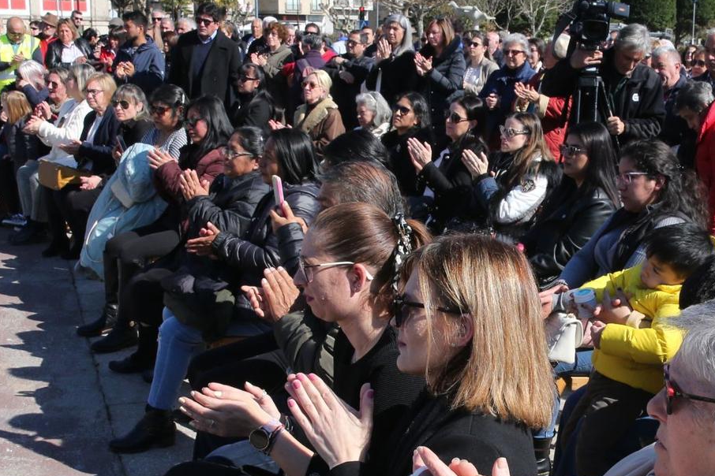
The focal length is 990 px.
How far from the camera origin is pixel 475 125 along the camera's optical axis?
717 cm

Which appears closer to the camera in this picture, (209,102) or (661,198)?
(661,198)

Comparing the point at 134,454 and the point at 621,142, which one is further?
the point at 621,142

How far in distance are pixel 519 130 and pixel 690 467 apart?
447cm

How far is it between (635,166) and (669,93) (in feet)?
10.9

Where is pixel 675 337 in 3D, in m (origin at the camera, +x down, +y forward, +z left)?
(0.33, 3.21, -1.07)

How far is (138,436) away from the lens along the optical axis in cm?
484

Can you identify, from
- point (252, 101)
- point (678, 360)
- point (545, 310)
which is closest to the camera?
point (678, 360)

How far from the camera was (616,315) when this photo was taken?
3483 mm

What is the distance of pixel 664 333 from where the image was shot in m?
3.22

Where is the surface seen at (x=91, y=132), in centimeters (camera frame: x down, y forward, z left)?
(-84, 859, 212)

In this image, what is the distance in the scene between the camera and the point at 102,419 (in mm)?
5322

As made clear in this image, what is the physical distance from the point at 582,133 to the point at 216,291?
80.4 inches

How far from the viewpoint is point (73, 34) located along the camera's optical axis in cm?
1802

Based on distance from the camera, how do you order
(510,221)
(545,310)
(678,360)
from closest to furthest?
(678,360), (545,310), (510,221)

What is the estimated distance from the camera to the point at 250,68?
31.7 ft

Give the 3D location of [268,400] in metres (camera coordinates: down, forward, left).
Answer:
(0.45, 2.75, 0.24)

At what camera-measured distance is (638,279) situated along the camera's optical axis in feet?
12.3

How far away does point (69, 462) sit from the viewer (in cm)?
477

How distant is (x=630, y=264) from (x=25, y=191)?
665cm

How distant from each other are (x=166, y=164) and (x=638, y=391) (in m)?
3.97

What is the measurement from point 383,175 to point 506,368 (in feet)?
8.23
